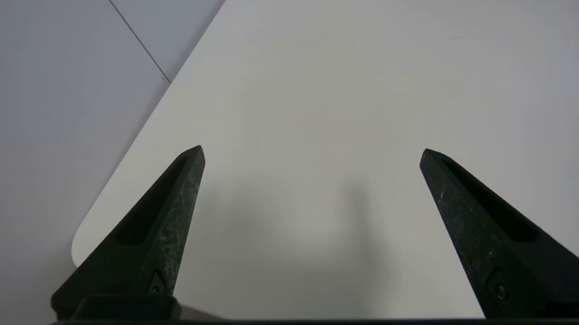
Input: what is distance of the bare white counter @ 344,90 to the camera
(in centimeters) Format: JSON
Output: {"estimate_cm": 25.1}
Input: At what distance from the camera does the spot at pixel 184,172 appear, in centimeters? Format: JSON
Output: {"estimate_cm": 10.2}
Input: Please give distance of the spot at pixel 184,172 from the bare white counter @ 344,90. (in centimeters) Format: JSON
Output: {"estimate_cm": 18.3}
